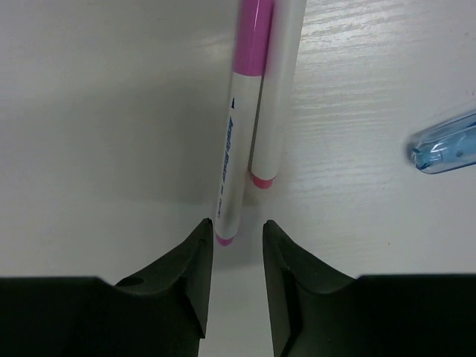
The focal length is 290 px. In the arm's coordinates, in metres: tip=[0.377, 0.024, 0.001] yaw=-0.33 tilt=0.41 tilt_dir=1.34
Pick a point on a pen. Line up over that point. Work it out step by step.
Pen: at (255, 14)
Spot straight below the gripper: (238, 216)
Offset right in the image: about 0.008 m
Offset up in the image: about 0.094 m
Image right, in the arm's axes = (cos(yaw), sin(yaw)) = (cos(-0.33), sin(-0.33)) = (0.946, -0.324)
Image up, in the arm's axes = (-sin(yaw), cos(yaw)) = (0.324, 0.946)
Move = offset right * image right + offset up * image up = 0.008 * (0.946, -0.324) + 0.094 * (0.324, 0.946) = (0.038, 0.086) m
Target = tip + move = (0.377, 0.024) + (0.038, 0.086) = (0.415, 0.110) m
Length of the move = sqrt(0.038^2 + 0.086^2) = 0.094 m
Lined up before moving (within 0.02 m)? 0.094 >= 0.02, so no
